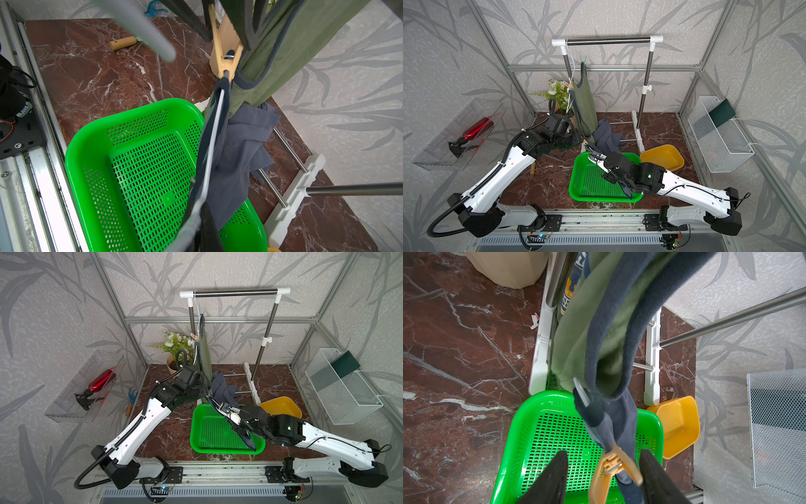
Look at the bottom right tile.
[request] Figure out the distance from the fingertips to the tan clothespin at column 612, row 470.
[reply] 0.018m
